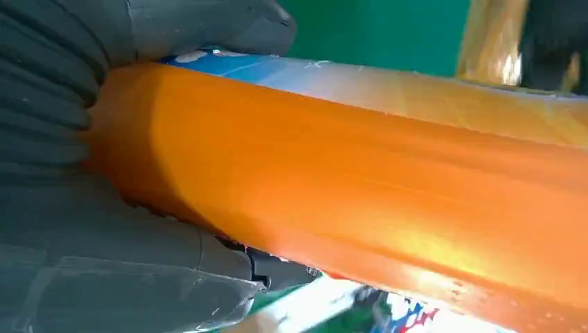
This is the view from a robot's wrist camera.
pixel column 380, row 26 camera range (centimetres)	24
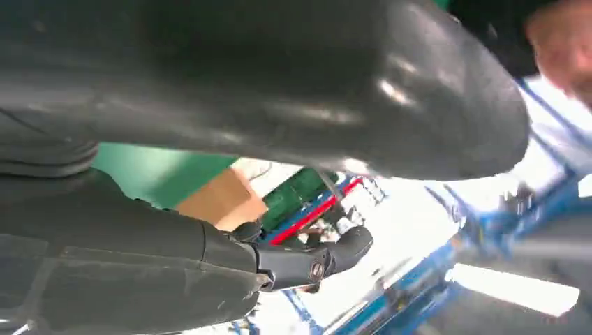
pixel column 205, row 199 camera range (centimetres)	81
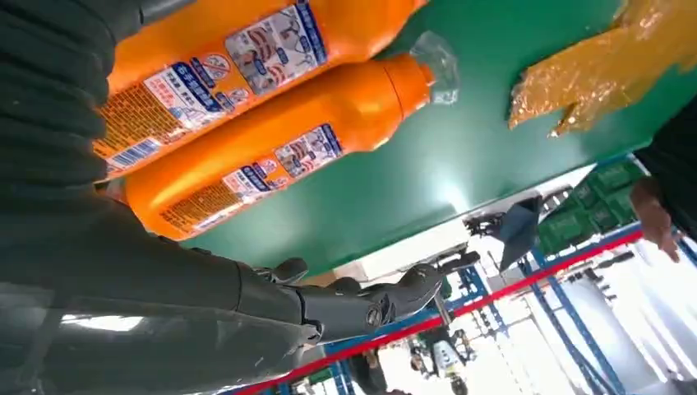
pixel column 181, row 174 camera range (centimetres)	28
